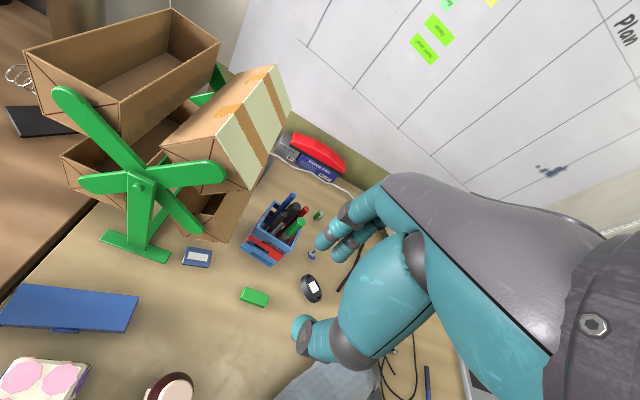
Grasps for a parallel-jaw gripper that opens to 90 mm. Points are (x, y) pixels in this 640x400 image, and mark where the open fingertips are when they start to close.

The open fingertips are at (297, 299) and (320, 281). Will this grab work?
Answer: Yes

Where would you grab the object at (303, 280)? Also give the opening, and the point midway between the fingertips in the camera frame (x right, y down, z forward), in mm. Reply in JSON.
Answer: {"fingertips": [[297, 298], [320, 281]], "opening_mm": 66, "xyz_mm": [-21, 178, 472]}

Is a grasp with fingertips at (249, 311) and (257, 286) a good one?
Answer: Yes

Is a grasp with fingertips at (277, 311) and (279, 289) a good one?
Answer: No

